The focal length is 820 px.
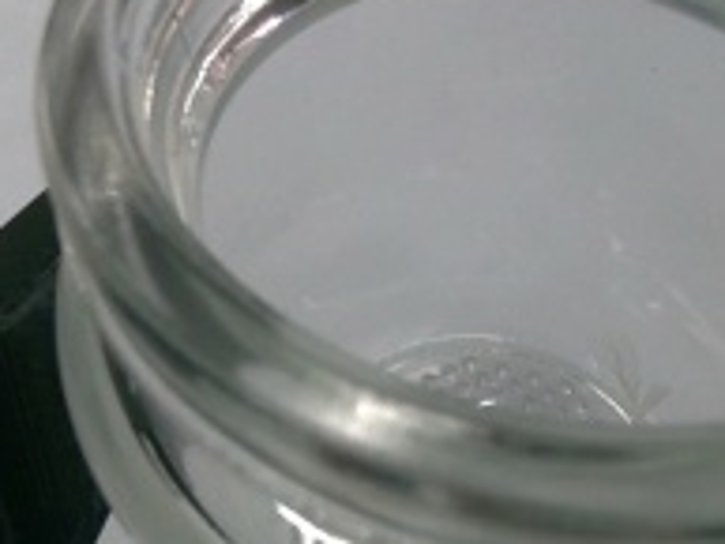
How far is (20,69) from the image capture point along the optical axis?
23.9cm

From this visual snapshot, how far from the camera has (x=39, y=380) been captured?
7.8 centimetres

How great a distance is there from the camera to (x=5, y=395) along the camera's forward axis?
0.249 ft

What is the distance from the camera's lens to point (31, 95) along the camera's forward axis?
0.233 m

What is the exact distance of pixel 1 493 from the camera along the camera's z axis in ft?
0.258

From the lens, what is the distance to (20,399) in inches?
3.02
